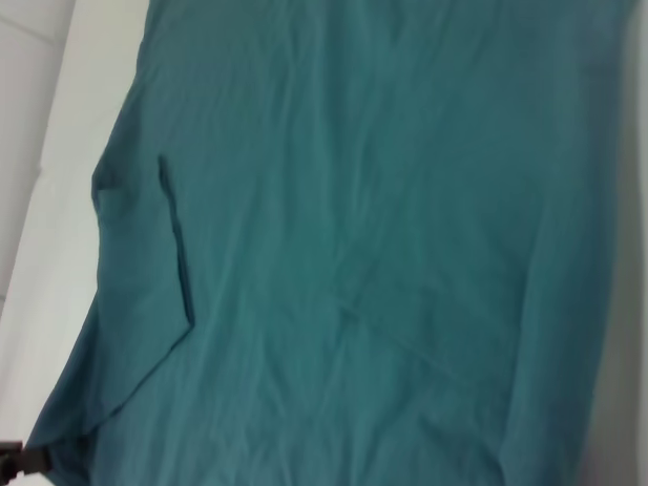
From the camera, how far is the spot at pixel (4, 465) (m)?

The depth is 0.459 metres.

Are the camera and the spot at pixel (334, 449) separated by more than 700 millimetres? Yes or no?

no

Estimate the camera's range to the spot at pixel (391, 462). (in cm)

Roughly 27.0 centimetres from the viewpoint.

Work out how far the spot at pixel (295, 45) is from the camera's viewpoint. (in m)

The camera is 0.426 metres from the spot at pixel (295, 45).

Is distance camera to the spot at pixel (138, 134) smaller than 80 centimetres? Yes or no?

yes

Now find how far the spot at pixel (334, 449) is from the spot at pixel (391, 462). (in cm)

It's about 3.4 centimetres.

